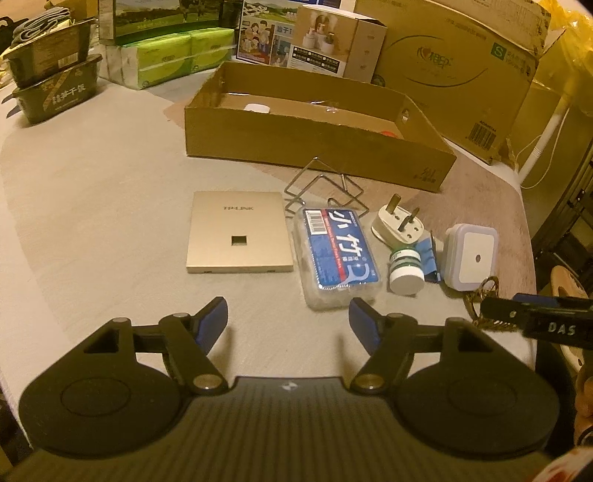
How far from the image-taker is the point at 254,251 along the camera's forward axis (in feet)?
0.73

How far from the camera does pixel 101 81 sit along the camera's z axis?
465 millimetres

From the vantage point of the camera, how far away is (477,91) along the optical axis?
0.40m

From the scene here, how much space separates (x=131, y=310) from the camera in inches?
7.02

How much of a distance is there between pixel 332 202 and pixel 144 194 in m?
0.20

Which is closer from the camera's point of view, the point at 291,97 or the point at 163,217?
the point at 163,217

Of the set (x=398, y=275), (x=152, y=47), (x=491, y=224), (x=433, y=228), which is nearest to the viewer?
(x=398, y=275)

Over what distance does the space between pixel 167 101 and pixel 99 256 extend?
0.33 metres

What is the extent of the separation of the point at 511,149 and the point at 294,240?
2.582 ft

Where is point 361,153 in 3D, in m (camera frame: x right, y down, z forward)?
(0.084, -0.094, 0.303)

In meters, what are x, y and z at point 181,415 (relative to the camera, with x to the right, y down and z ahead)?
(-0.023, 0.039, 0.047)

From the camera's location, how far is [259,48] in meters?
0.57

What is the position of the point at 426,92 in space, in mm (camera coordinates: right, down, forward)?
(286, -297, 468)

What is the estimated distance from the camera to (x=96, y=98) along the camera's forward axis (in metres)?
0.40

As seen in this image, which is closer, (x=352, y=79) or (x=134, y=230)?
(x=134, y=230)

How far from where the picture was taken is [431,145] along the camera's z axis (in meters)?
0.35

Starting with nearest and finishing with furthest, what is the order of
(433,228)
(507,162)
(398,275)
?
(398,275) < (433,228) < (507,162)

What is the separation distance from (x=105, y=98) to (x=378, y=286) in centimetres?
56.1

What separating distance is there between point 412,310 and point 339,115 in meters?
0.36

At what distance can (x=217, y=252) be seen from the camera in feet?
0.71

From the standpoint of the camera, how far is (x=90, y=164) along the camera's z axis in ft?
0.90

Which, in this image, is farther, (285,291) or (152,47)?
(152,47)

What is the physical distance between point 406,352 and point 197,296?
0.535 ft
